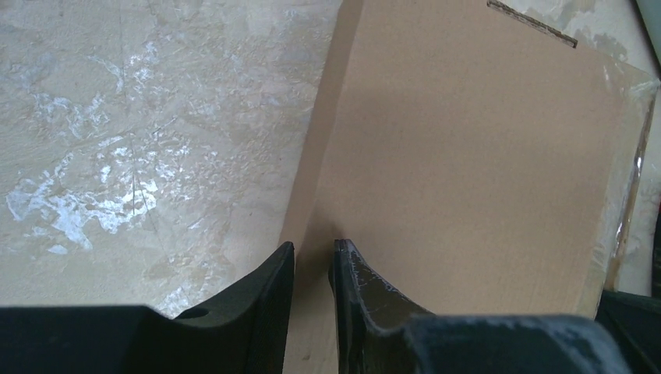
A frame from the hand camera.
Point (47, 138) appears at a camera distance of 16.9 cm.
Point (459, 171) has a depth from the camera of 16.5 cm.
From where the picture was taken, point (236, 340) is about 4.3 cm away.
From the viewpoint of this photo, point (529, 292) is 17.9 cm away.
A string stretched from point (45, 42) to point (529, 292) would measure 28.2 cm.
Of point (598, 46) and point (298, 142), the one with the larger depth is point (598, 46).
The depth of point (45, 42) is 16.7 cm.
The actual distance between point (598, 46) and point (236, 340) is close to 33.8 cm.
